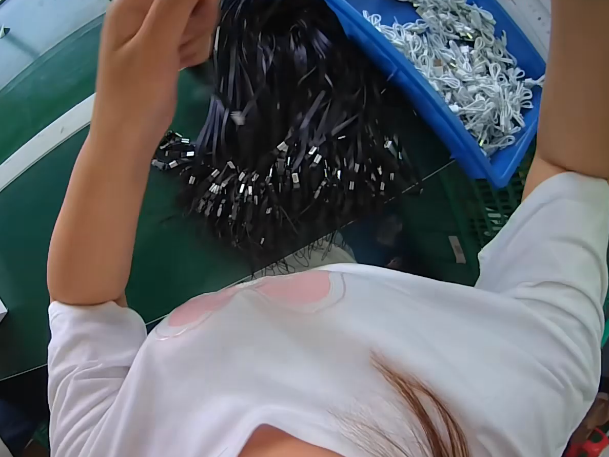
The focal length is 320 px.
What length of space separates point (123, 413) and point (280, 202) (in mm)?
267

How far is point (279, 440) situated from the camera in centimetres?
16.8

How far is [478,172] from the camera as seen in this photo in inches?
15.40

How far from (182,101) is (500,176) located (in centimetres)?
44.8

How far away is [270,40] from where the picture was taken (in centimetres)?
36.4

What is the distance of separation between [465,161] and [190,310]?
1.305 feet

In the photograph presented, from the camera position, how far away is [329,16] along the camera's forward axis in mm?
366

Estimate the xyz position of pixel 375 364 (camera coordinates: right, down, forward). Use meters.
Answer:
(0.048, 0.088, 0.189)

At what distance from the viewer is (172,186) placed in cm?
38.1

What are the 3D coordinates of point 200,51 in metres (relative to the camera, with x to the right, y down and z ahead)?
(-0.062, -0.108, 0.165)

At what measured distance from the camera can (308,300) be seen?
0.231m

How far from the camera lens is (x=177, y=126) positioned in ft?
1.225

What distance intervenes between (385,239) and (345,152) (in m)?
0.839

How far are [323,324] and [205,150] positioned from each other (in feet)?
0.878

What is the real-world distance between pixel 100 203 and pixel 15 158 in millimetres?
383

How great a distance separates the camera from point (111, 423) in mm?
166

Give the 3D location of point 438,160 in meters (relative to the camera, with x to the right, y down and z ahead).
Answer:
(0.201, -0.095, 0.432)

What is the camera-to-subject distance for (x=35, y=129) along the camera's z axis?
13.75 inches
